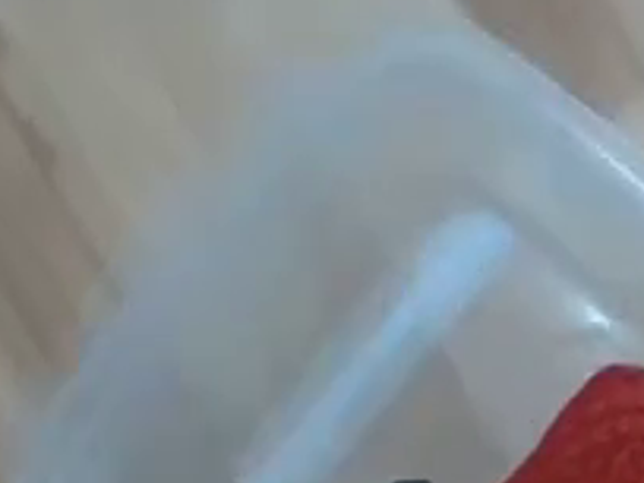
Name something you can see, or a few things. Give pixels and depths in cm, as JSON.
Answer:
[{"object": "tub", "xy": [418, 336], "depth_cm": 22.8}]

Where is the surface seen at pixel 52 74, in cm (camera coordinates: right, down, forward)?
(-5.9, -3.7, 24.6)

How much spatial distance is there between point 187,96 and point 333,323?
6.0cm

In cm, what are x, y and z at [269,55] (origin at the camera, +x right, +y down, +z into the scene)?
(-1.0, -4.1, 23.9)

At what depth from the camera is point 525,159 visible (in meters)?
0.228

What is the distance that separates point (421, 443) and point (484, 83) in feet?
0.268

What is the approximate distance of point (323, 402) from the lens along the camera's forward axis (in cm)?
23.0

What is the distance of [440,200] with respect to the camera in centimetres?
23.0

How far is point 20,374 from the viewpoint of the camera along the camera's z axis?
0.242m

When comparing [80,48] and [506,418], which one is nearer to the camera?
[506,418]

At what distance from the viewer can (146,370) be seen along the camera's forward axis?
0.238 metres

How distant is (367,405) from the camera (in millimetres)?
229

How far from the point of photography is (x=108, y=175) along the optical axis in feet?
0.796

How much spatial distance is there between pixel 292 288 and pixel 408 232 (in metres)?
0.029

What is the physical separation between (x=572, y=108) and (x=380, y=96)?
0.043 meters

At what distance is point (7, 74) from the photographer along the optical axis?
24.8 cm
